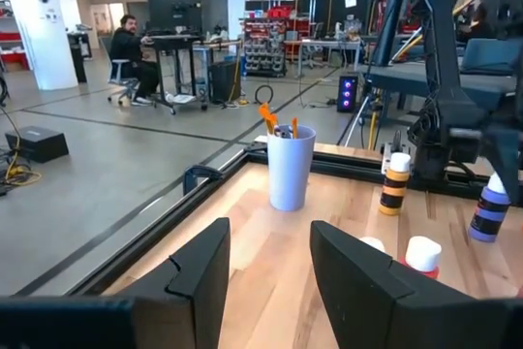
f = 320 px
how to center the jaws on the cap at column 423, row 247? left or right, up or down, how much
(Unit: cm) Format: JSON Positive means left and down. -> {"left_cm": -15.5, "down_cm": 10.2}
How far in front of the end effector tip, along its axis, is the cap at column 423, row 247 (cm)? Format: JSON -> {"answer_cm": 15.0}
